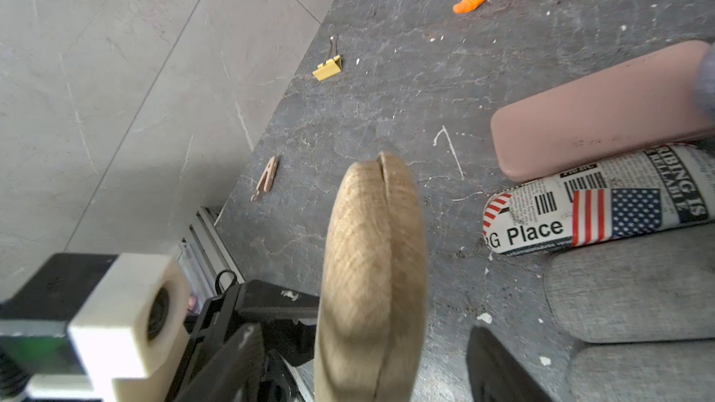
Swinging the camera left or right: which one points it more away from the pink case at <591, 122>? left
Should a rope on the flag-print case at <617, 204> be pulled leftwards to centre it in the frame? yes
